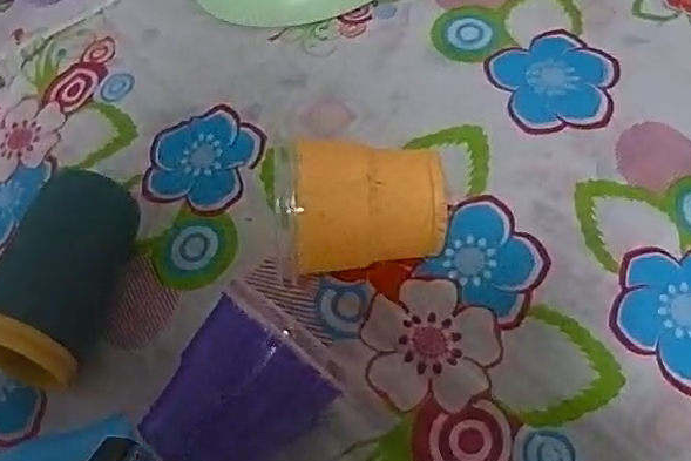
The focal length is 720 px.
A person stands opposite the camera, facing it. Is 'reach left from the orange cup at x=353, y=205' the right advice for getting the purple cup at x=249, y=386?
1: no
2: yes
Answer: 1
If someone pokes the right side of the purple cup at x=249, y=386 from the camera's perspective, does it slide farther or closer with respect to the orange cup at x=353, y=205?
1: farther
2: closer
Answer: 1
